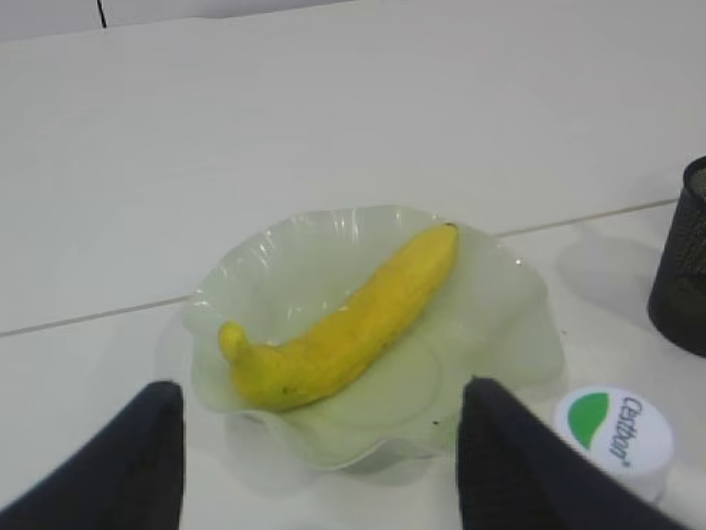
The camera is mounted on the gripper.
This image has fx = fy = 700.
the pale green plate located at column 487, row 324/the banana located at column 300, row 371 closer to jaws ... banana
